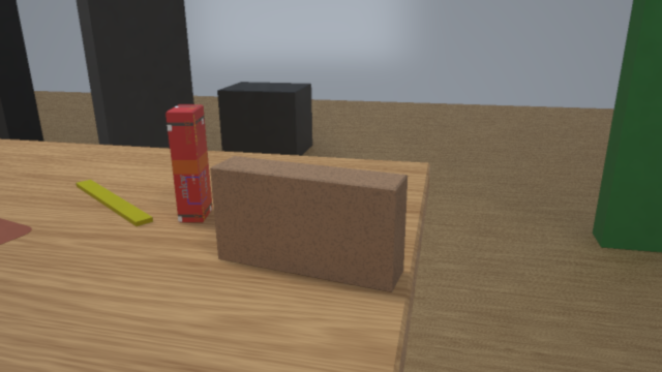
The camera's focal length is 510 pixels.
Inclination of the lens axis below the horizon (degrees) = 19 deg
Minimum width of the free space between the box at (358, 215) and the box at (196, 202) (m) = 0.04 m
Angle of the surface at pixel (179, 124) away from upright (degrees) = 0 deg
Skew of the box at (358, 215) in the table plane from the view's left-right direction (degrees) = 22 deg
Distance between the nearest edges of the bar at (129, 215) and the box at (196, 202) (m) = 0.02 m
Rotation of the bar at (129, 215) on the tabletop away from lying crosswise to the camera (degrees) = 46 deg
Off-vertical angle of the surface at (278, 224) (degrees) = 0 deg
